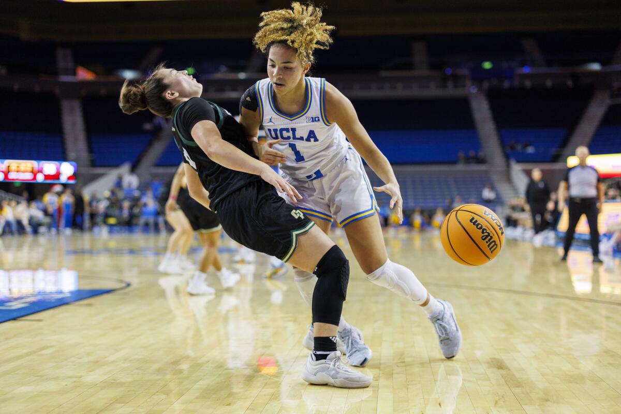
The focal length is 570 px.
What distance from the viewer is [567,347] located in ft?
11.1

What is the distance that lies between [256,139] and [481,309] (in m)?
2.71

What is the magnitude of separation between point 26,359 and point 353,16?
2653 centimetres

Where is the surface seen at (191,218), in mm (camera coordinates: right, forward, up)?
(-1335, 6379, -130)

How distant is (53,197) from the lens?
19641mm

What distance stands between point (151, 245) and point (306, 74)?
10769 mm

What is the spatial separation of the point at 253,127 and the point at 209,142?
52cm

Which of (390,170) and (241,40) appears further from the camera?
(241,40)

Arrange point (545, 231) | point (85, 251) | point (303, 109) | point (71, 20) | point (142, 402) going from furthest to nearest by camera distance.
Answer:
point (71, 20) > point (545, 231) > point (85, 251) > point (303, 109) > point (142, 402)

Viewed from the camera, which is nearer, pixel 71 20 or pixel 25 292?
pixel 25 292

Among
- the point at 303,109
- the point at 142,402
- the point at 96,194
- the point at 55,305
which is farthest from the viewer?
the point at 96,194

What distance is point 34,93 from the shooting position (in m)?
27.9

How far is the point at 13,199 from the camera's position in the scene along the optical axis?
21656 mm

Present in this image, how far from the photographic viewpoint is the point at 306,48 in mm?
2807

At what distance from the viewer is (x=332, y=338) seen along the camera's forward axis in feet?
8.80

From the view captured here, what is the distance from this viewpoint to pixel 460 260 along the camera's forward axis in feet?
11.4

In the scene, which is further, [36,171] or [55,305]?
[36,171]

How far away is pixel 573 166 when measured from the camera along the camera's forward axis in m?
8.59

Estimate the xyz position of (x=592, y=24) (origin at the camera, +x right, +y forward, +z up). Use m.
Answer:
(13.10, 26.44, 8.49)

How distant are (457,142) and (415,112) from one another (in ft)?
9.53

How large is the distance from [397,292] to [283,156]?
1011 millimetres

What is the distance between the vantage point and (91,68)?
28.6 meters

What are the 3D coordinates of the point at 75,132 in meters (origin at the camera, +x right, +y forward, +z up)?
(-11.37, 27.61, 3.62)
